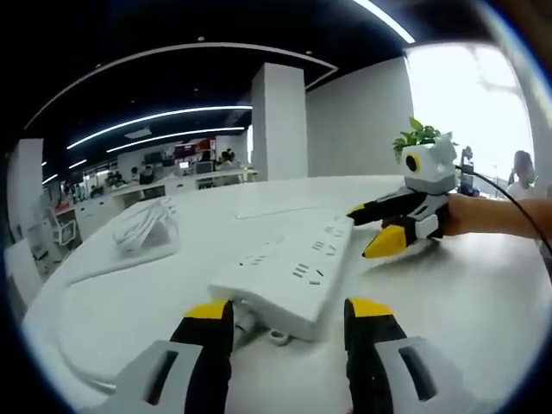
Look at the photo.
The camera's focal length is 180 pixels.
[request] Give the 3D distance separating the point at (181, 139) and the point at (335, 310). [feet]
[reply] around 19.2 ft
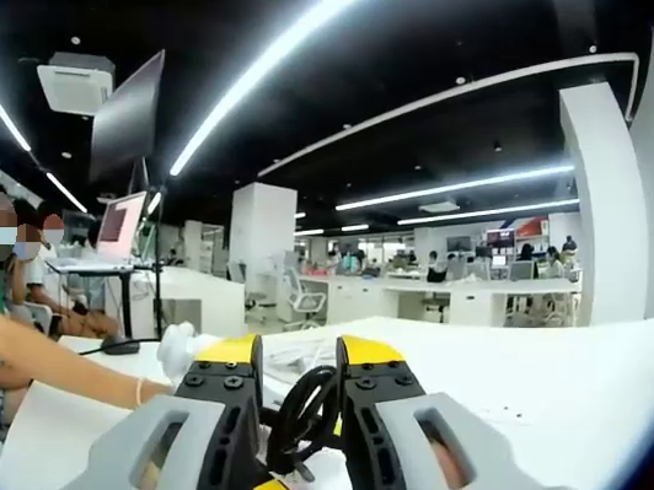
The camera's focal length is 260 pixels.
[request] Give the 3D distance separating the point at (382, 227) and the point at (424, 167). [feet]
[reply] around 5.5 ft
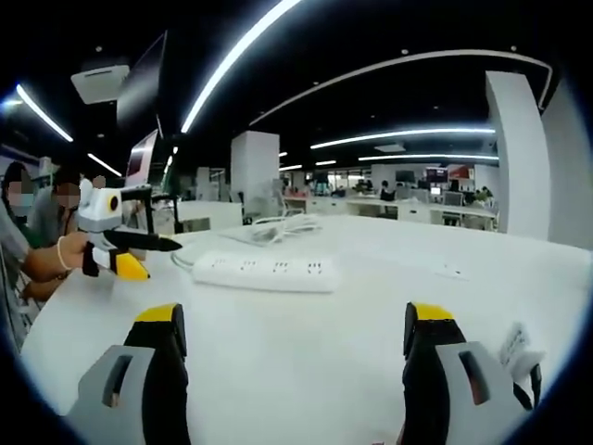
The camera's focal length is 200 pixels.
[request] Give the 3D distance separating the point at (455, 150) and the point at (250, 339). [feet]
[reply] around 18.8 ft
